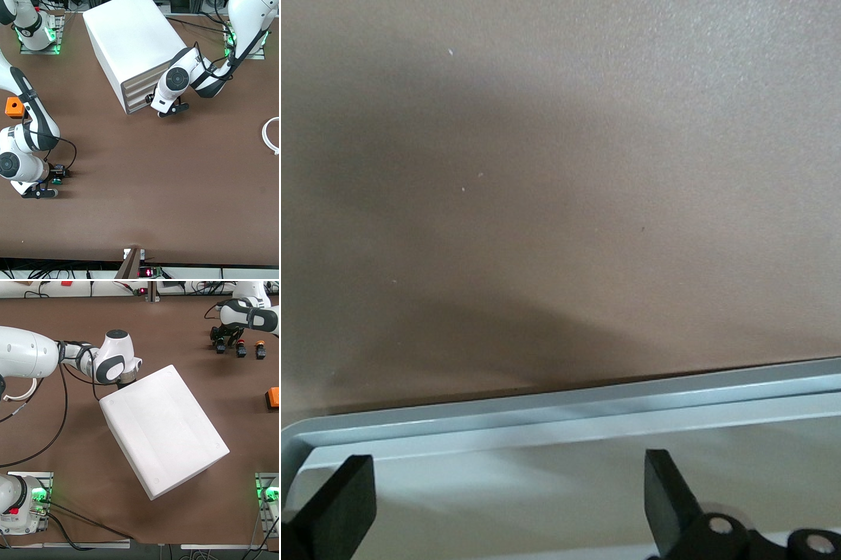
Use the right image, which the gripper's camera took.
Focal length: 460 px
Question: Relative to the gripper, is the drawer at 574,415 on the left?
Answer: No.

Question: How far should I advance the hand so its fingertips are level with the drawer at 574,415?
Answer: ~31 millimeters.

